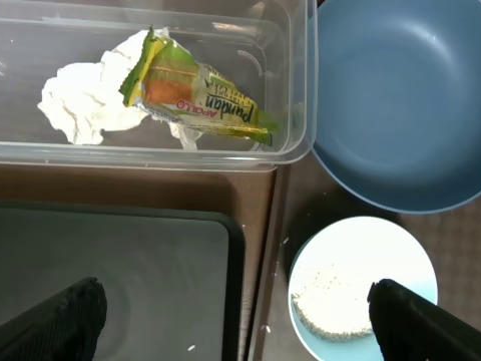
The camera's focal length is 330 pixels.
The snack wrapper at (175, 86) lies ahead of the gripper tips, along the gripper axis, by 17 cm.
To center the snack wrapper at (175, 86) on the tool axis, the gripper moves 4 cm to the left and 3 cm up.
